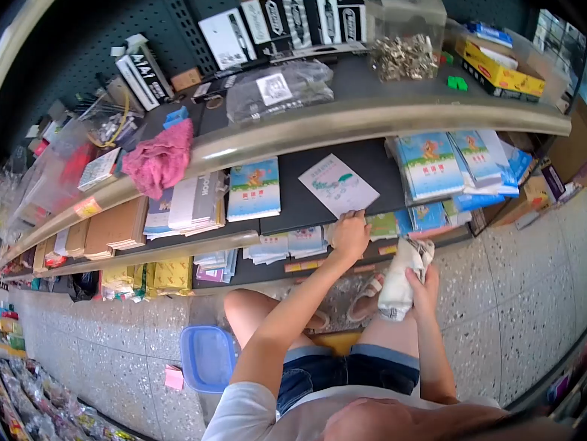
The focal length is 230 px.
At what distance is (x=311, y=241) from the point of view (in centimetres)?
96.6

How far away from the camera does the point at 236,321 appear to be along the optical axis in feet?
2.088

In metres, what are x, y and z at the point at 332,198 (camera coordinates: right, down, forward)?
(0.101, -0.057, 0.592)

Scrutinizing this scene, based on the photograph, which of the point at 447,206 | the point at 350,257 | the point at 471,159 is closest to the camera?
the point at 350,257

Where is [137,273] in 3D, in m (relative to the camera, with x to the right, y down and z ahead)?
(-0.715, 0.241, 0.869)

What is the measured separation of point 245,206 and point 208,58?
0.388m

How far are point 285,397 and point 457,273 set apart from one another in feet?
3.415

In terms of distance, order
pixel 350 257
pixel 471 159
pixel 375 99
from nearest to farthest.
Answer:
pixel 375 99, pixel 350 257, pixel 471 159

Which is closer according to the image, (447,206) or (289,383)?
(289,383)

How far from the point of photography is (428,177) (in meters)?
0.519

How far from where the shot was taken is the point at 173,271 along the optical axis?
1000mm

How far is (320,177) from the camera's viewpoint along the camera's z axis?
2.057 feet

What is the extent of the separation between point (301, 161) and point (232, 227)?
27.1 cm

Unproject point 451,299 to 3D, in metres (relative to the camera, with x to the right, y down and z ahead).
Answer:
(0.814, 0.401, 0.935)

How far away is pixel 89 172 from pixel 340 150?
66.3cm

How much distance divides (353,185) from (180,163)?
1.446 feet

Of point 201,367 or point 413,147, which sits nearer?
point 413,147

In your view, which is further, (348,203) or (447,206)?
(447,206)

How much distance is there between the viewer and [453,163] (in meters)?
0.501

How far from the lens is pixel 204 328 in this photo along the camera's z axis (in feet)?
3.172

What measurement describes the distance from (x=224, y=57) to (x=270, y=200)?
377 mm

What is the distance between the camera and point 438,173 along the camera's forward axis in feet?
1.669

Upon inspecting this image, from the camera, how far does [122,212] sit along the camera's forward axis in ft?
2.122
